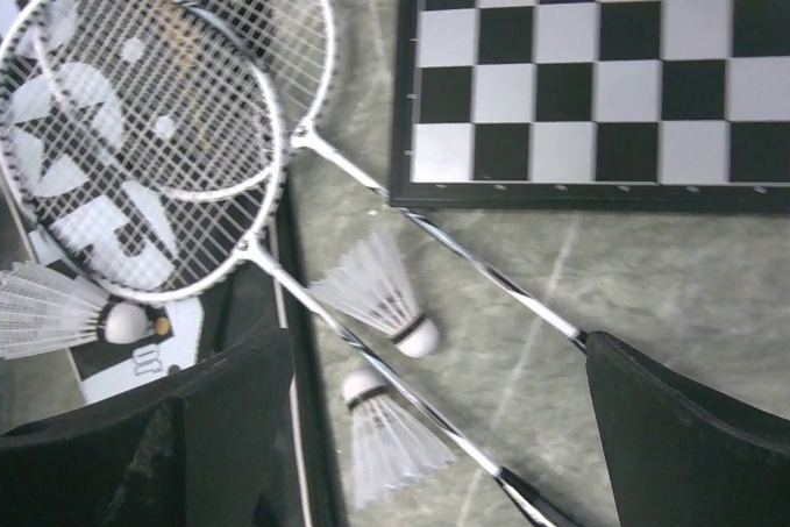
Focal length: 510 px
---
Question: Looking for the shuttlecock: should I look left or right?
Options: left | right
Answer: left

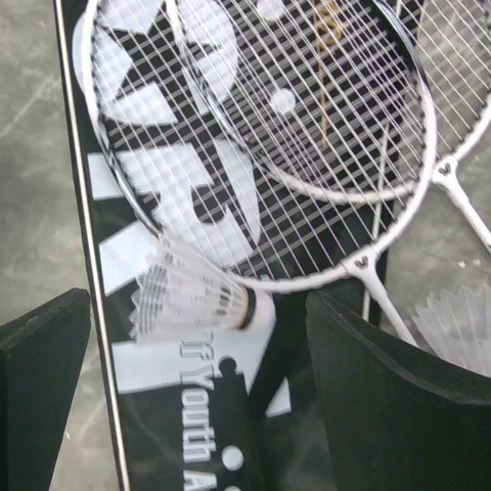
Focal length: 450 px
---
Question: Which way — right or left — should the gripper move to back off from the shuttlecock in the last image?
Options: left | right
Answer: left

